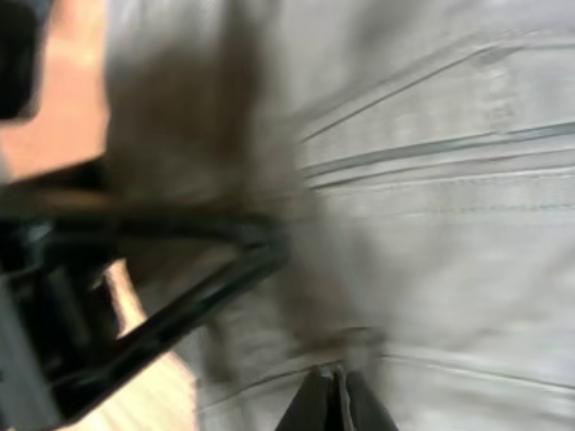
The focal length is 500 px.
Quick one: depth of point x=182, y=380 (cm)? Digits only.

29.9

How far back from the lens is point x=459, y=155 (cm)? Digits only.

15.7

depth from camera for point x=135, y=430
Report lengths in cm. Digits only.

35.1

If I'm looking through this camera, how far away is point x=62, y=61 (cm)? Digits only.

33.8

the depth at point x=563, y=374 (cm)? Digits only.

14.6

